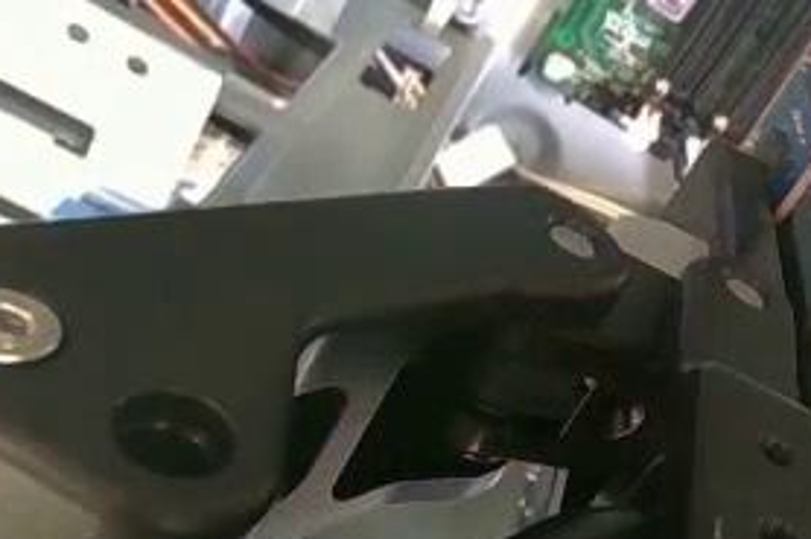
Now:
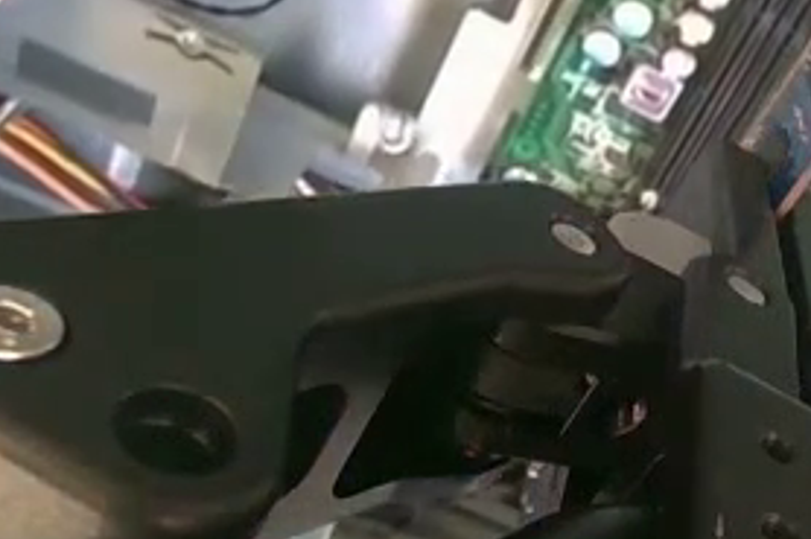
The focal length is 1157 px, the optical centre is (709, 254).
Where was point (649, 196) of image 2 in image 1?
[662, 85]
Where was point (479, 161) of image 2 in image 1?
[525, 49]
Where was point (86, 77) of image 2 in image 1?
out of view
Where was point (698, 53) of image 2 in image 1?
out of view
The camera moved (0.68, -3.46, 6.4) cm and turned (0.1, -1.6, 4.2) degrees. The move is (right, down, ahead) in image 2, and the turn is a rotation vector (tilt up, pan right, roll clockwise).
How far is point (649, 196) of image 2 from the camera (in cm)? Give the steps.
Match in image 1: (662, 85)
Lens distortion: small
Corrected for the turn = (662, 85) rotated by (-0.1, 1.6, -4.2) degrees = (682, 90)
Shift in y = 90 - 196 = -106 px
Pixels from centre = 90 - 254 = -164 px
Depth = (focal length × move down - pixels from centre × move ahead) / shift = (1157 × (-3.46) - (-164) × 6.4) / (-106) = (-4003.22 - (-1049.6)) / (-106) = -2953.62 / (-106) = 27.9 cm
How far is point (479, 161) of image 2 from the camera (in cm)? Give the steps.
Match in image 1: (525, 49)
Lens distortion: small
Corrected for the turn = (525, 49) rotated by (-0.1, 1.6, -4.2) degrees = (544, 65)
Shift in y = 65 - 161 = -96 px
Pixels from centre = 65 - 254 = -189 px
Depth = (focal length × move down - pixels from centre × move ahead) / shift = (1157 × (-3.46) - (-189) × 6.4) / (-96) = (-4003.22 - (-1209.6)) / (-96) = -2793.62 / (-96) = 29.1 cm
